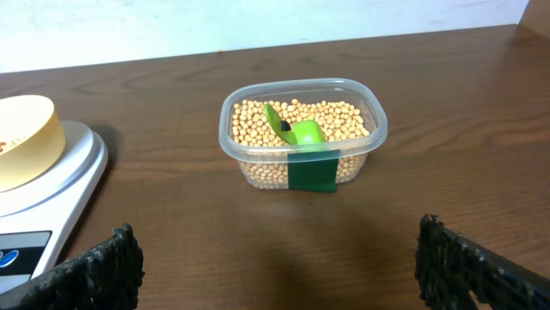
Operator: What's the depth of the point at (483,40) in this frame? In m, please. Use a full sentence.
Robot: The scene depth at the point at (483,40) is 0.517 metres.
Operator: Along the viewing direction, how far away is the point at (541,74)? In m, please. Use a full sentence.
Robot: Along the camera's viewing axis, the point at (541,74) is 0.416 metres out.
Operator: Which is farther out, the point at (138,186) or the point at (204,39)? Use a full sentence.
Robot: Comparing how far the point at (138,186) and the point at (204,39) are from the camera, the farther is the point at (204,39).
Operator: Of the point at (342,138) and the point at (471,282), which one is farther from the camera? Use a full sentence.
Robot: Comparing the point at (471,282) with the point at (342,138), the object at greater depth is the point at (342,138).
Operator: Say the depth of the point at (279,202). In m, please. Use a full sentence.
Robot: The scene depth at the point at (279,202) is 0.285 metres.
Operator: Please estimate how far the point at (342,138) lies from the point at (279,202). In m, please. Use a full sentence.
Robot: The direct distance between the point at (342,138) and the point at (279,202) works out to 0.091 metres.
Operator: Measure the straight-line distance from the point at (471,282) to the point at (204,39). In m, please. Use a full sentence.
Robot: The distance separating the point at (471,282) and the point at (204,39) is roughly 0.587 metres.
